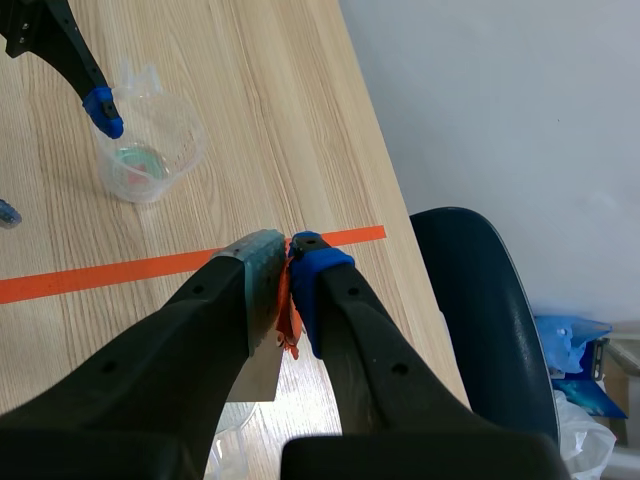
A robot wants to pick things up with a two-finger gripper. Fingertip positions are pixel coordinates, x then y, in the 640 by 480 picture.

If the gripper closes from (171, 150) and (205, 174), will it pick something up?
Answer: Yes

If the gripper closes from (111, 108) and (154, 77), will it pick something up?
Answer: No

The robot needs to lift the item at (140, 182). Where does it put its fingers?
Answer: [[173, 154], [203, 174]]

